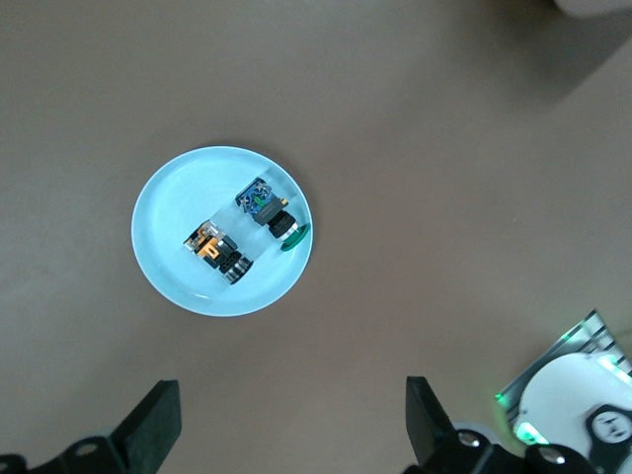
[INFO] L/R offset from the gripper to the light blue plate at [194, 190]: Left: 0.12 meters.
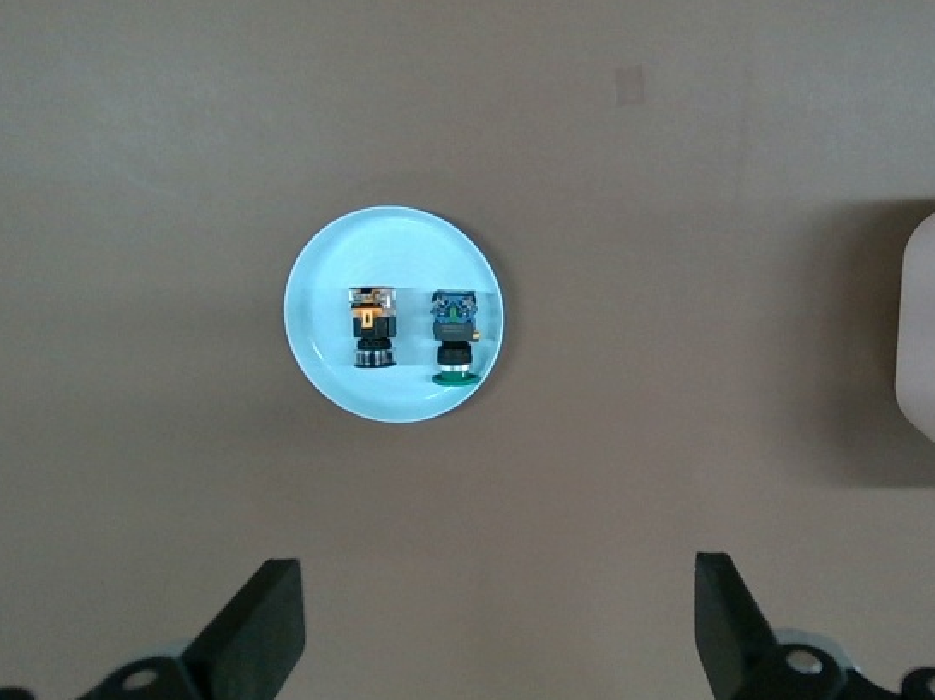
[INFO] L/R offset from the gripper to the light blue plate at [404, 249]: Left: 0.11 meters.
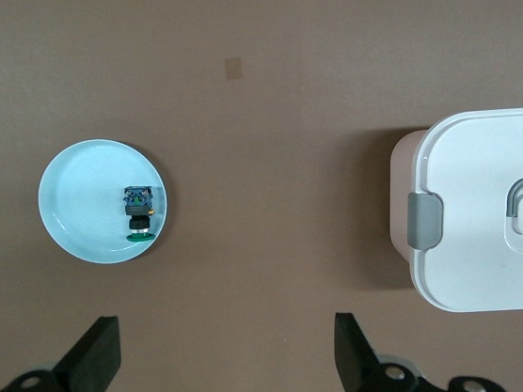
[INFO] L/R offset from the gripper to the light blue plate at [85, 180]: Left: 0.24 meters.
